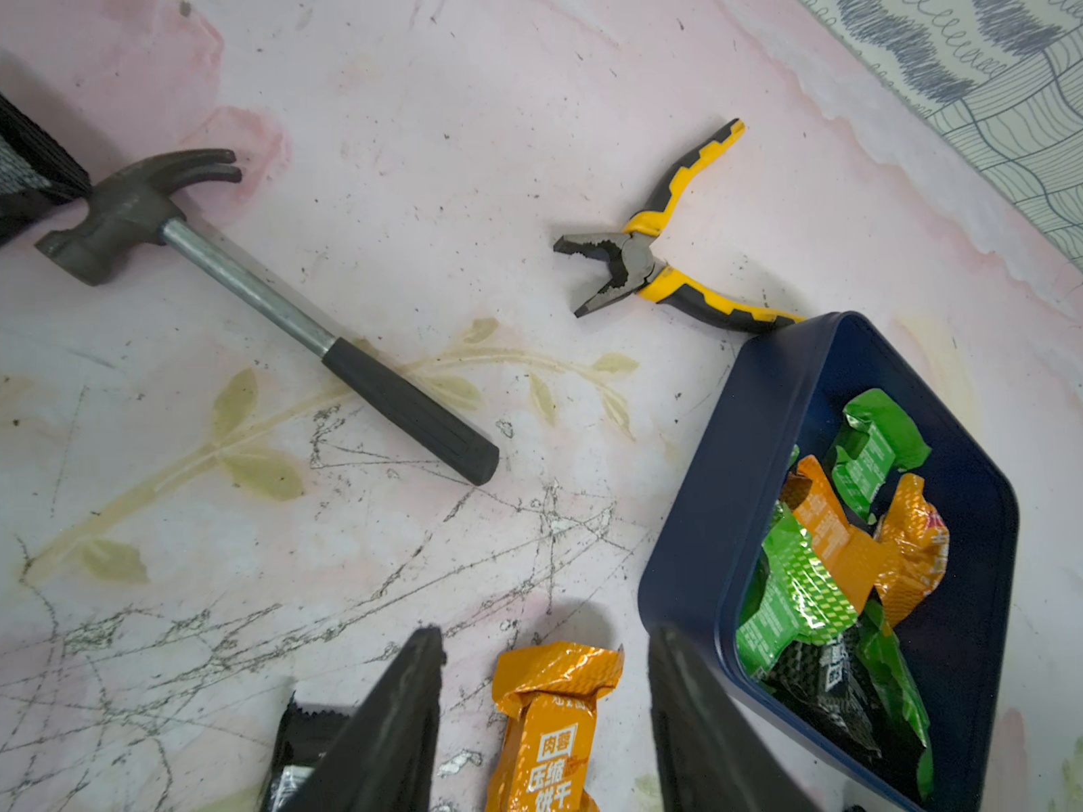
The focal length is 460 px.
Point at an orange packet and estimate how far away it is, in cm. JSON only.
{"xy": [909, 531], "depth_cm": 29.0}
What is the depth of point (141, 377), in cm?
16.1
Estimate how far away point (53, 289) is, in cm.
15.4
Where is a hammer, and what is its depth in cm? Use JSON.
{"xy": [133, 212], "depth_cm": 15.4}
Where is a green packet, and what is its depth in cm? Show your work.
Pixel: (877, 444)
Edge pixels: (838, 490), (903, 411)
Apparent span = sqrt((903 - 838)^2 + (490 - 411)^2) = 102 px
Physical span: about 6.5 cm
Distance from the camera = focal length * physical span / apparent span = 460 * 6.5 / 102 = 29.3 cm
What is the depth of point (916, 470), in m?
0.312
